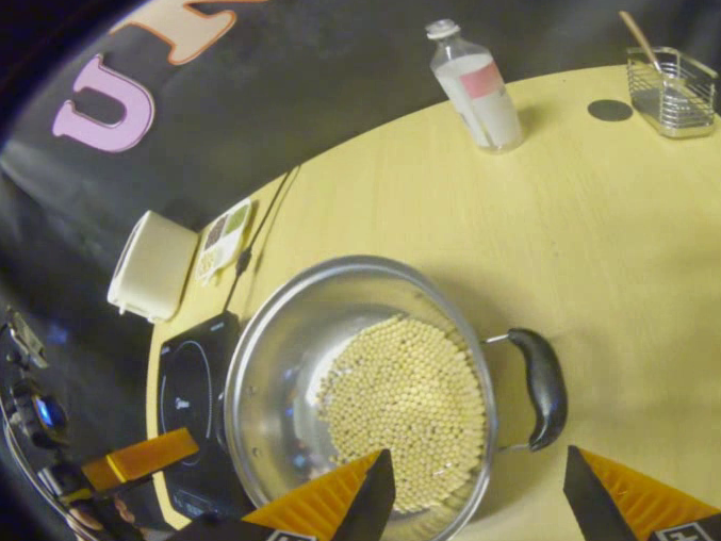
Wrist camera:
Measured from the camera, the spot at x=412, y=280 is 9.3 in away.
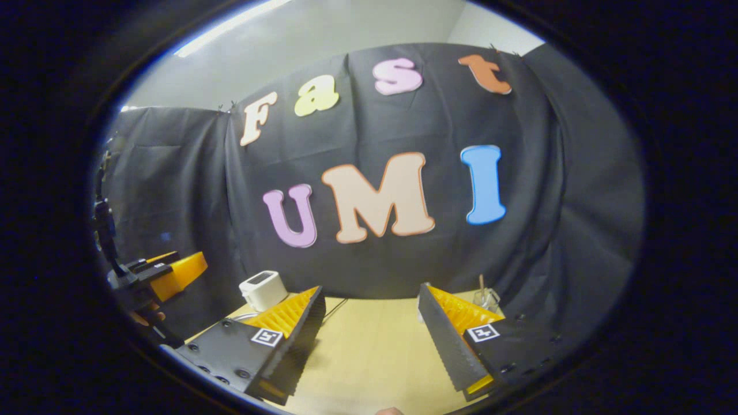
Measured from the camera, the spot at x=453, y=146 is 20.2 in away.
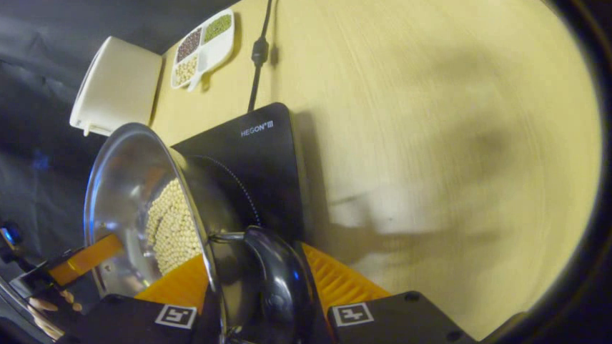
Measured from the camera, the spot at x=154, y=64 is 15.2 in away.
